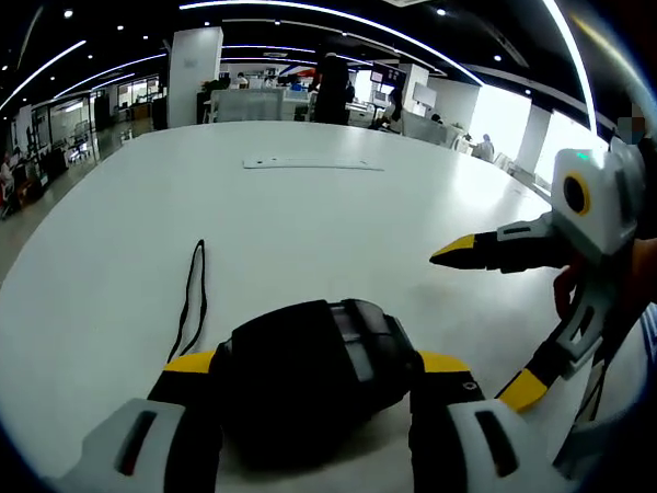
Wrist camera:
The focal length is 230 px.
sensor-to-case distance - 6.1 cm.
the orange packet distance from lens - Not visible.
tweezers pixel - Tweezers not visible.
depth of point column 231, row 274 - 18.8 cm.
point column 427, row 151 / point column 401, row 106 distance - 227.6 cm.
